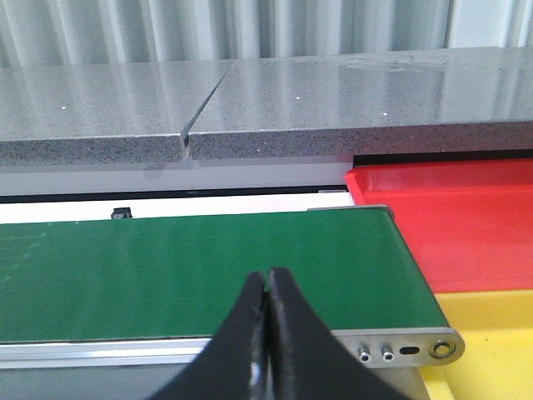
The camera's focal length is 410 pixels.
Q1. Shift the hand to face the yellow tray at x=493, y=321: how much over and up or down? Roughly is fine.
A1. The move is 18 centimeters to the right and 14 centimeters down.

Q2. would 36 centimeters of forward travel leave the gripper short of the yellow tray at x=493, y=321
Return a boolean.
A2. False

